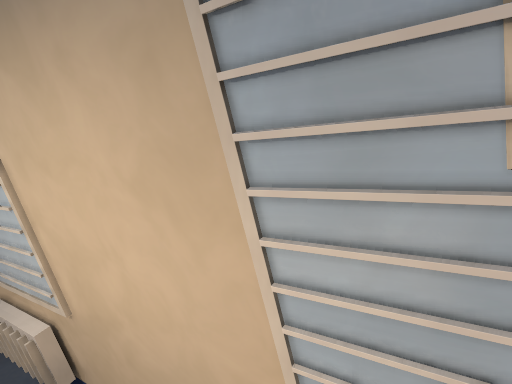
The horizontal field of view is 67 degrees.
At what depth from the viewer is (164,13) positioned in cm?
103.3

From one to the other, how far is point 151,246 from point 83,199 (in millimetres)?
452

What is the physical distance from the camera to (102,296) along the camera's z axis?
6.826 feet

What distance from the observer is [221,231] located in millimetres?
1257

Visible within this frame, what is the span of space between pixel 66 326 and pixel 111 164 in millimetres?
1760

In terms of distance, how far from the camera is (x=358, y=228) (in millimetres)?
909

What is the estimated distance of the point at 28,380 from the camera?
11.164 ft

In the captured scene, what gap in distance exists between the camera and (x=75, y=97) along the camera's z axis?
145.7 centimetres

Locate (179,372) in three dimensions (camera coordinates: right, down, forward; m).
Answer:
(-0.374, 0.882, 1.883)

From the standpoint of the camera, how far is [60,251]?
218.5 centimetres

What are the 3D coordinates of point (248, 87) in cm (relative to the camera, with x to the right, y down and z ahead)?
(-1.8, -25.4, 93.6)

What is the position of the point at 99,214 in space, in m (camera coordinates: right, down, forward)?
(-0.699, 0.101, 1.721)

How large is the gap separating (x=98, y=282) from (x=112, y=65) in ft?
4.075

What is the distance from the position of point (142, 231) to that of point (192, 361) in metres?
0.664

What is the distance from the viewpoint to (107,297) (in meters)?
2.045

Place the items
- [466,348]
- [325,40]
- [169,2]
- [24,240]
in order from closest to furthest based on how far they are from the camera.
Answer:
[325,40] → [466,348] → [169,2] → [24,240]

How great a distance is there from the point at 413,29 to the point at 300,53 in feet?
0.732

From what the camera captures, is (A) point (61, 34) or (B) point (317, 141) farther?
(A) point (61, 34)

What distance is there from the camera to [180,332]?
170.9 centimetres

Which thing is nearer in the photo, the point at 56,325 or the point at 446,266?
the point at 446,266

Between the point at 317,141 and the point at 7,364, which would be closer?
the point at 317,141

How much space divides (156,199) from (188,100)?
1.472 ft

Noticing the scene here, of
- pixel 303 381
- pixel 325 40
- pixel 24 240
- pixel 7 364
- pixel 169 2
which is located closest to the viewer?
pixel 325 40
